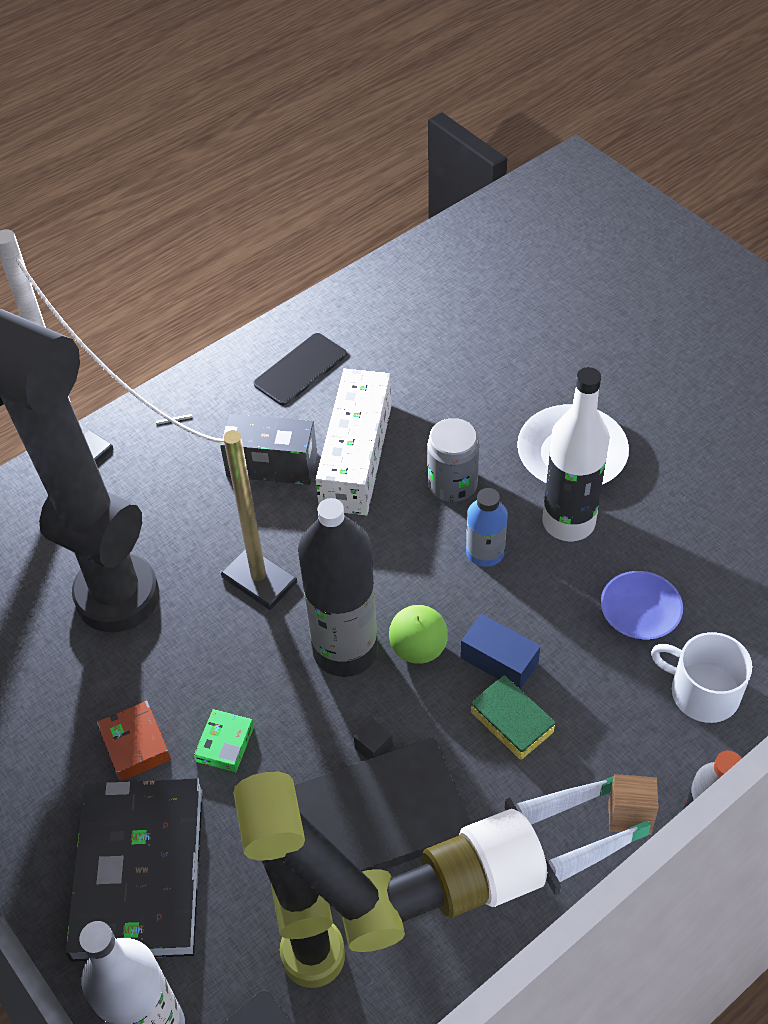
> distance from camera to the box at (275, 448)?
6.1 ft
> distance from camera to the phone at (300, 368)?
6.7 ft
> distance from camera to the book at (138, 864)?
5.1 ft
> distance from camera to point (720, 277)?
7.1 ft
> distance from camera to the sponge at (512, 717)?
5.4 ft
> distance from camera to point (258, 461)?
6.2 ft
> What's the z-distance of point (252, 571) from the camera?
5.9 ft
